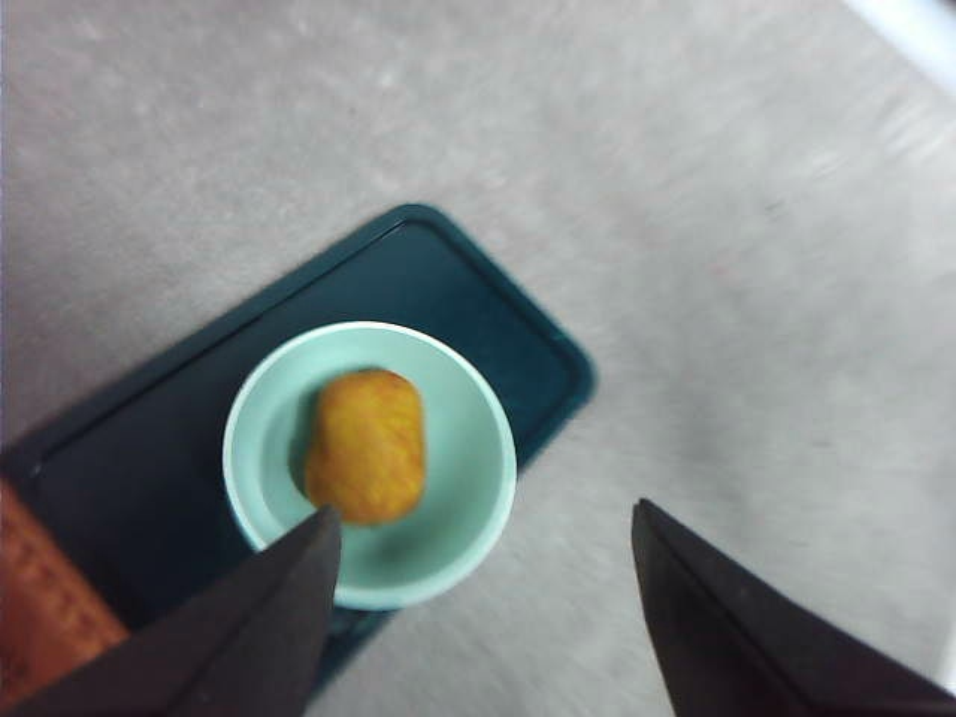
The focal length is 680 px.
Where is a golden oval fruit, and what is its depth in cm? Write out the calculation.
Pixel: (366, 445)
Opposite edges: (364, 369), (364, 525)
Size in pixels = 525 - 369 = 156 px
Actual size: about 7.1 cm
Depth = focal length * actual size / size in pixels = 680 * 7.1 / 156 = 30.9 cm
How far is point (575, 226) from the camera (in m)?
0.461
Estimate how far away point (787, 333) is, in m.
0.481
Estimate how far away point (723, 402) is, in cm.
43.6
